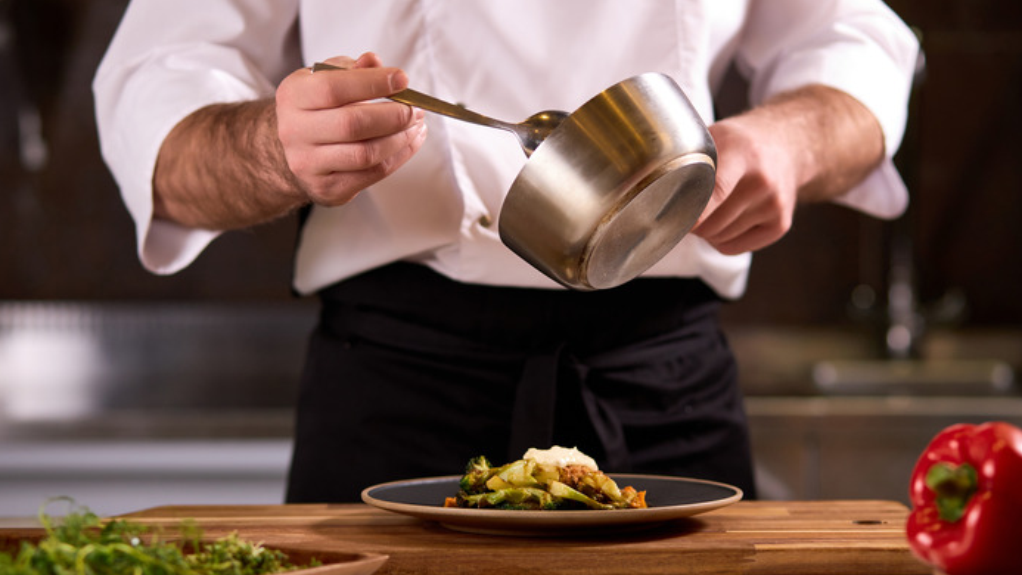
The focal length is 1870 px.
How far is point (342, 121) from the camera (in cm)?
133.2
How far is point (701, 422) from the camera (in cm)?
169.2
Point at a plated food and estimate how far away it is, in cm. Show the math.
Location: (543, 484)
Edge pixels: (459, 482), (645, 493)
Apparent size = √((645 - 459)² + (493 - 482)²) = 186 px
True size ≈ 13.3 cm
Depth = focal length · true size / apparent size = 1870 · 13.3 / 186 = 133.7 cm
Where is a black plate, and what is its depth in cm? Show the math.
Location: (553, 521)
Edge pixels: (365, 500), (739, 497)
Apparent size = √((739 - 365)² + (500 - 497)²) = 374 px
True size ≈ 26.5 cm
Depth = focal length · true size / apparent size = 1870 · 26.5 / 374 = 132.5 cm
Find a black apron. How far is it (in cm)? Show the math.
Location: (512, 384)
Edge pixels: (304, 384), (733, 379)
Apparent size = √((733 - 304)² + (384 - 379)²) = 429 px
True size ≈ 37.7 cm
Depth = focal length · true size / apparent size = 1870 · 37.7 / 429 = 164.3 cm
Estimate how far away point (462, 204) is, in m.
1.628
